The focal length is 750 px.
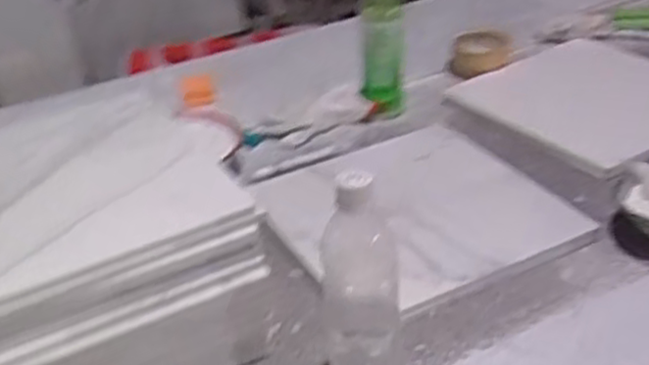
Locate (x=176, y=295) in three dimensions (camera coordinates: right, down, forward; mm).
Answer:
(-128, 98, 641)

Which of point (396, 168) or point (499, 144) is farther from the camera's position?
point (499, 144)

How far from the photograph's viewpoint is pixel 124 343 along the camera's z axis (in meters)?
0.63

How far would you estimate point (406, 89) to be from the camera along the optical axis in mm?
1122

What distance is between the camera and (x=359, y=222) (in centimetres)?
60.7

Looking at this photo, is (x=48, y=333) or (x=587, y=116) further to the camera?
(x=587, y=116)

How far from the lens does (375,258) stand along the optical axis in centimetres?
63.3

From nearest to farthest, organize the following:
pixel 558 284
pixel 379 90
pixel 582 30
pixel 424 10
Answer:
pixel 558 284 < pixel 379 90 < pixel 582 30 < pixel 424 10

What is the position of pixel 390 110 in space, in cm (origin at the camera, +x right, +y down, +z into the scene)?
(9.6, -10.4, 110.7)

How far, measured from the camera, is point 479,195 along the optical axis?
34.73 inches

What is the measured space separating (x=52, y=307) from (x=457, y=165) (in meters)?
0.52

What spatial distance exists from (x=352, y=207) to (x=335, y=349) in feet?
0.51

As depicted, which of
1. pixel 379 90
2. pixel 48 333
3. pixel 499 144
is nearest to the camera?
pixel 48 333

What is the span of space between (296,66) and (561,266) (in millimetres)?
670

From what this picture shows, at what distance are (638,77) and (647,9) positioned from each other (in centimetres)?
27.5

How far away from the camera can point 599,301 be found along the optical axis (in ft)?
2.43

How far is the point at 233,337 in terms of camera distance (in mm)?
686

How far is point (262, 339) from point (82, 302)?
0.18m

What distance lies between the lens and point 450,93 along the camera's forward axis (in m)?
1.14

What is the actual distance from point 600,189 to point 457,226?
0.657ft

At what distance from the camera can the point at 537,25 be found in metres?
1.30

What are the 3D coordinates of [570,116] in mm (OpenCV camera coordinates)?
(364, -96, 1125)

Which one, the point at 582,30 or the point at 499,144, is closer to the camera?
the point at 499,144
